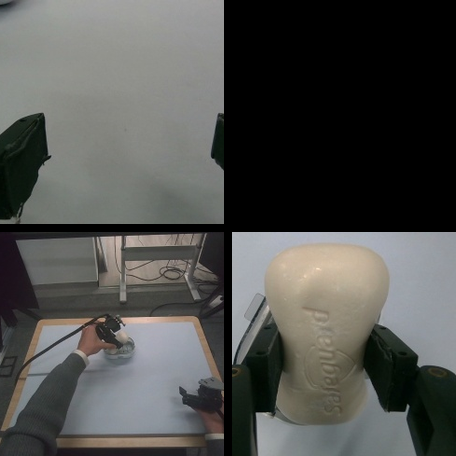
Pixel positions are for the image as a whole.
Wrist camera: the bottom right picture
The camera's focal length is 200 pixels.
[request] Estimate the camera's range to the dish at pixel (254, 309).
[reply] That's 196mm.
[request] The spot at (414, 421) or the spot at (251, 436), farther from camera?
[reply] The spot at (414, 421) is farther.
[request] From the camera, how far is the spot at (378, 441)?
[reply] 192mm, roughly.
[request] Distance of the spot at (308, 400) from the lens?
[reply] Roughly 96mm from the viewpoint.
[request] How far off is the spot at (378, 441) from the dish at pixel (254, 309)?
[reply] Close to 174mm.
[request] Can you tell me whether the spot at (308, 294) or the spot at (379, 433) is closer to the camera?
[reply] Going with the spot at (308, 294).
